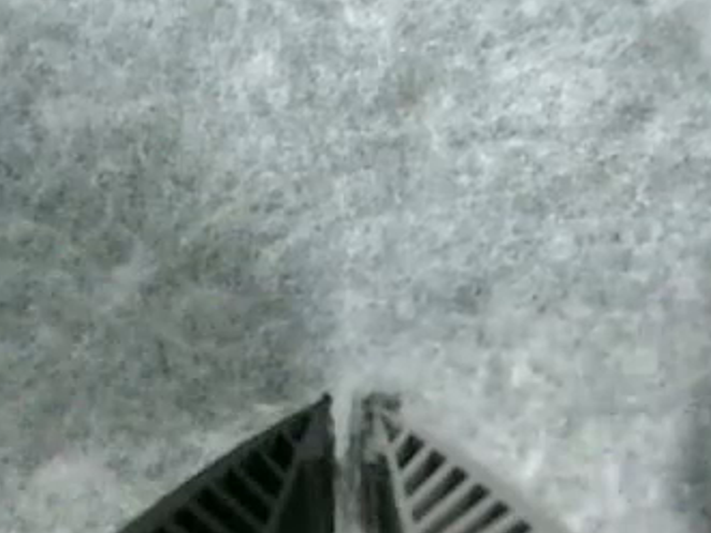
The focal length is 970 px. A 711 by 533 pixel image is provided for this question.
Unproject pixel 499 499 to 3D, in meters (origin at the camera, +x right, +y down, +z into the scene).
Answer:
(0.015, 0.025, 0.103)

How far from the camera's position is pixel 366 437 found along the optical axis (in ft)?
0.424

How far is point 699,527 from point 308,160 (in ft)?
0.255

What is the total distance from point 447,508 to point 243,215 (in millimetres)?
57

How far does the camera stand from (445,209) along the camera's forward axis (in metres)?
0.140

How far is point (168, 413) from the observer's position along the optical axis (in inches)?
5.63

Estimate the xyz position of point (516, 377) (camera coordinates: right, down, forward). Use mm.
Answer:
(23, 16, 140)

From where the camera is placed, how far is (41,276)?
0.144m

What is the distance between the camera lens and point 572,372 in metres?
0.140

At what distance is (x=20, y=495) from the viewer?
14.4 centimetres

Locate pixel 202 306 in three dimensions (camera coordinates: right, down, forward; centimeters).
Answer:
(-2.2, 0.6, 14.2)

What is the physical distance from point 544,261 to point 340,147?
34 mm

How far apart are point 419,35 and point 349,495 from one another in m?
0.068

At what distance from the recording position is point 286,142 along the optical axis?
14.1 centimetres

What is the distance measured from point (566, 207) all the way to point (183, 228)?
0.183 ft

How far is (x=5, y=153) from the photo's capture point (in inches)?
5.67

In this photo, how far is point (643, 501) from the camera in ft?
0.458

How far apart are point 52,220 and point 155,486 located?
42mm
